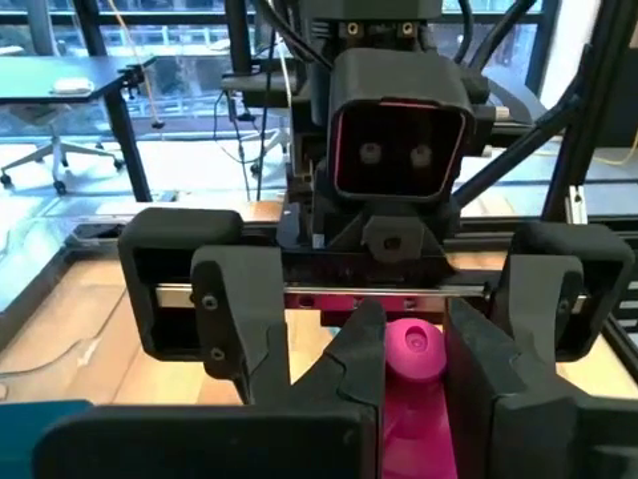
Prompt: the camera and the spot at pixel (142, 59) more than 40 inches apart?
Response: yes

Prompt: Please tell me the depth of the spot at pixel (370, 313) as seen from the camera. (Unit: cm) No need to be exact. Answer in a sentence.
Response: From the viewpoint of this photo, the spot at pixel (370, 313) is 10 centimetres away.

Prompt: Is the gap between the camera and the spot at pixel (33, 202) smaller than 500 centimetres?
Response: yes

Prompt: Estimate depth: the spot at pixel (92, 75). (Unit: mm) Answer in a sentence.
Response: Seen from the camera, the spot at pixel (92, 75) lies at a depth of 1941 millimetres.

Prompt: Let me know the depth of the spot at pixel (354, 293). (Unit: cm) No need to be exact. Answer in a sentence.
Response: The depth of the spot at pixel (354, 293) is 15 centimetres.

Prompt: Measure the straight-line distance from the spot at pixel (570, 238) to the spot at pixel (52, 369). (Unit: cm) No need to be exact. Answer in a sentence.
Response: From the spot at pixel (570, 238) to the spot at pixel (52, 369) it is 54 centimetres.

